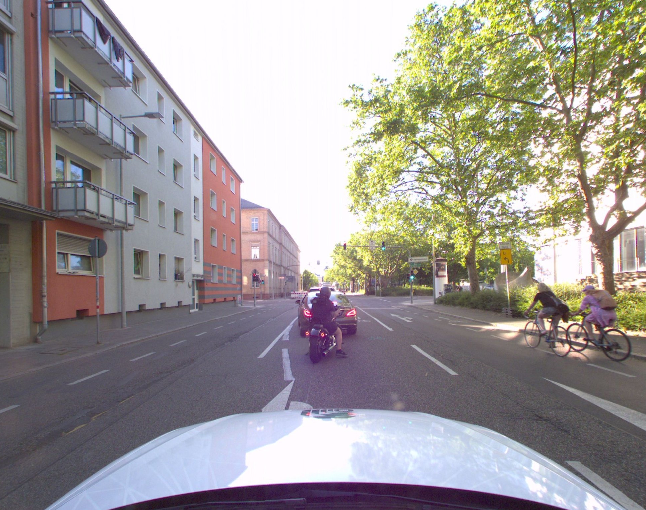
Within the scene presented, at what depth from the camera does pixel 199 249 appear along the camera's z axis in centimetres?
2191

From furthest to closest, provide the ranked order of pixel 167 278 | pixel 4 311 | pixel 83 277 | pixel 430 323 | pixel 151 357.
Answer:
pixel 167 278 > pixel 430 323 > pixel 83 277 > pixel 4 311 > pixel 151 357

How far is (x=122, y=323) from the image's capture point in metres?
12.8

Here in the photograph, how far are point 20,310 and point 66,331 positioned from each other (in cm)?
183

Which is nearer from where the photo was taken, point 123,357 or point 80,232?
point 123,357

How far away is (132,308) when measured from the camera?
1391 cm

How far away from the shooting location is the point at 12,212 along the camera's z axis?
27.4 feet

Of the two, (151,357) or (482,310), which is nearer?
(151,357)

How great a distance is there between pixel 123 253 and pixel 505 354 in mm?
13922

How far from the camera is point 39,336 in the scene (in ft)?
30.7

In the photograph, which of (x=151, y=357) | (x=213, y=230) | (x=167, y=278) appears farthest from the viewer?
(x=213, y=230)

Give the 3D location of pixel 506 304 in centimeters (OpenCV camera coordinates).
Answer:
(886, 238, 1545)

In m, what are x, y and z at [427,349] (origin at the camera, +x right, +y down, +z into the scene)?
(2.55, 2.30, 7.72)

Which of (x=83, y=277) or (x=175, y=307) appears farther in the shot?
(x=175, y=307)

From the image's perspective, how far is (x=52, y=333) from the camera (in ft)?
32.7

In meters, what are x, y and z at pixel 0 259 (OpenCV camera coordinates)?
(-8.87, 0.14, 8.90)

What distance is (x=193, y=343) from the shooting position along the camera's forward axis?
9547 mm

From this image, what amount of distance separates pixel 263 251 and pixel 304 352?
4352 centimetres

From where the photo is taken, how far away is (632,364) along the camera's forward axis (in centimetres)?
627

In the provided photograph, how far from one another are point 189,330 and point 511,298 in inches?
577

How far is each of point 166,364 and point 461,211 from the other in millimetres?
15503

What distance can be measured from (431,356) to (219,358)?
477cm

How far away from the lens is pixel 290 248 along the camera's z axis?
76.9 m
